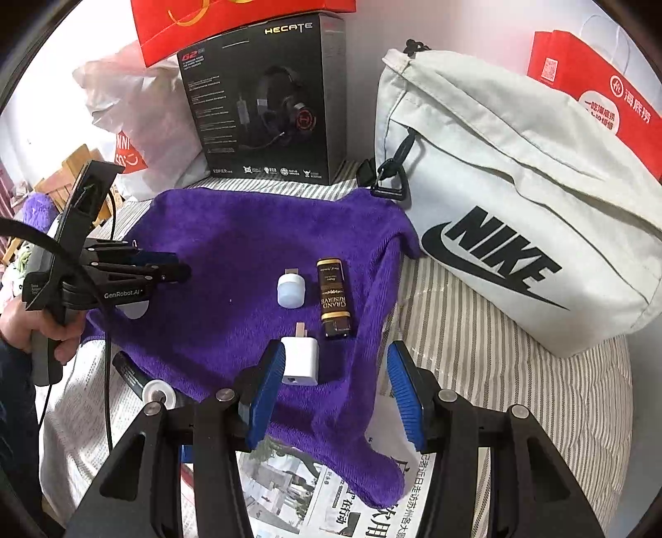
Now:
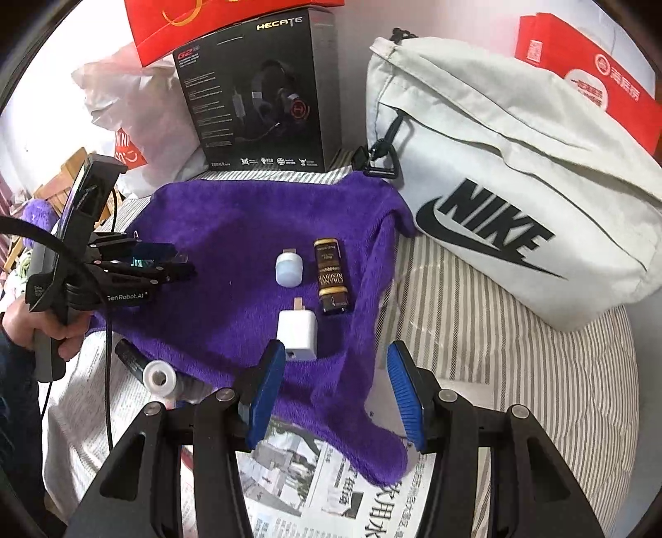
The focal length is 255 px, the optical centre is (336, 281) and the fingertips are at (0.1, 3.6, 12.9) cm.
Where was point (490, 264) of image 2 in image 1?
[494, 291]
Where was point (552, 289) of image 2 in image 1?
[554, 317]
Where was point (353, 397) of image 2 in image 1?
[353, 423]
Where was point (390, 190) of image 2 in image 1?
[397, 212]
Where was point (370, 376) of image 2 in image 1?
[370, 404]
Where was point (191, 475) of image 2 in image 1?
[191, 491]
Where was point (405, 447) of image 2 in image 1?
[402, 472]
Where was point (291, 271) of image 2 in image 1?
[294, 293]
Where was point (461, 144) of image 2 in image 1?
[474, 168]
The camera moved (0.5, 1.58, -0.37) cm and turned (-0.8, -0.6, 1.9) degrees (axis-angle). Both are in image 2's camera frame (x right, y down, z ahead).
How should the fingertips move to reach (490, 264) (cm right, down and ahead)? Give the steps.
Same point in image 1: (494, 291)
Lens distortion: too large to triangulate
Depth by eye ≈ 19.4 cm
Right of the camera ≈ 13.4 cm
Down from the camera ≈ -1.5 cm
Offset = (right, down, depth) − fingertips = (13.4, -1.5, 19.4) − (0.1, 3.6, 12.9) = (13.3, -5.1, 6.5) cm
If I closed now, would that point be between the fingertips? no
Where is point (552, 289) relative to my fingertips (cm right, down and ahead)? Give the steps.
Same point in image 1: (554, 317)
Lens distortion: too large to triangulate
Depth by eye ≈ 15.3 cm
Right of the camera ≈ 17.6 cm
Down from the camera ≈ 0.6 cm
Offset = (right, down, depth) − fingertips = (17.6, 0.6, 15.3) − (0.1, 3.6, 12.9) = (17.5, -3.0, 2.4) cm
If I closed now, would that point be between the fingertips? no
